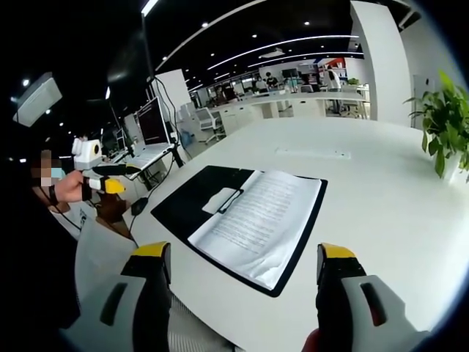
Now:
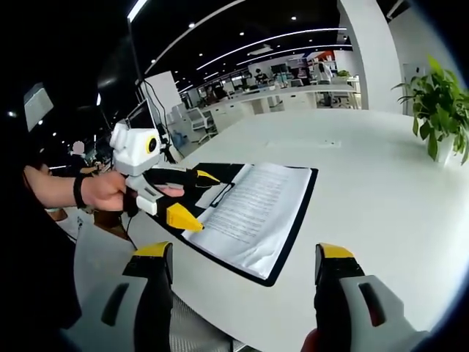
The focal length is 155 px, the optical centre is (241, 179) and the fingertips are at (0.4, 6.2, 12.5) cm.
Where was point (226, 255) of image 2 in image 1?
[233, 264]
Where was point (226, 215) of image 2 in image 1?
[234, 223]
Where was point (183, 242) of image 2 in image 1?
[189, 247]
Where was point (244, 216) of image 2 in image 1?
[253, 225]
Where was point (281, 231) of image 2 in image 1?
[289, 242]
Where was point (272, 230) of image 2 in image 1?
[280, 241]
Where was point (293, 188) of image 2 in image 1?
[303, 198]
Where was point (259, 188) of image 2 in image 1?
[269, 197]
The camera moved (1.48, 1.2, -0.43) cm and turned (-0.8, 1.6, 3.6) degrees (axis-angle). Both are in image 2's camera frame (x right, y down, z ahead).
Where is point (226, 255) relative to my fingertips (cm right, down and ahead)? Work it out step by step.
In image 1: (233, 264)
Lens distortion: too large to triangulate
Depth by eye ≈ 25.0 cm
Right of the camera ≈ -2.6 cm
Down from the camera ≈ 13.5 cm
From the fingertips = (right, down, depth) − fingertips = (-2.6, 13.5, 25.0) − (0.4, 6.2, 12.5) = (-3.0, 7.3, 12.5) cm
Between the fingers? no
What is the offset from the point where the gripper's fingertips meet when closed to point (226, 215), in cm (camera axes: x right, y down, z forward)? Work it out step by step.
In image 1: (234, 223)
Lens distortion: small
With the camera's turn undone = (234, 223) rotated by (0.8, -1.6, -3.6) degrees = (232, 221)
Shift in x = 232 − 226 = 6 px, too small to triangulate
Depth by eye ≈ 33.0 cm
Right of the camera ≈ -3.1 cm
Down from the camera ≈ 8.0 cm
From the fingertips = (right, down, depth) − fingertips = (-3.1, 8.0, 33.0) − (0.4, 6.2, 12.5) = (-3.5, 1.8, 20.5) cm
Between the fingers? no
